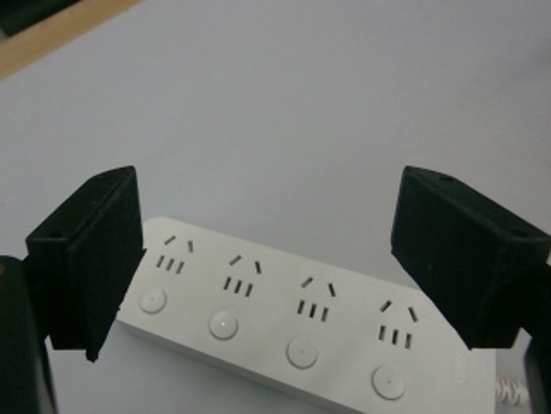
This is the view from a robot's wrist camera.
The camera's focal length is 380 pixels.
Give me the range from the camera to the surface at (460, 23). 0.376 m
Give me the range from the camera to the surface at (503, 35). 0.365 m
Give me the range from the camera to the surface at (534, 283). 0.080 m
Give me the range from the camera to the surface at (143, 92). 0.332 m
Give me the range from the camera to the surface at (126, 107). 0.323 m
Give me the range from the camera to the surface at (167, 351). 0.217 m
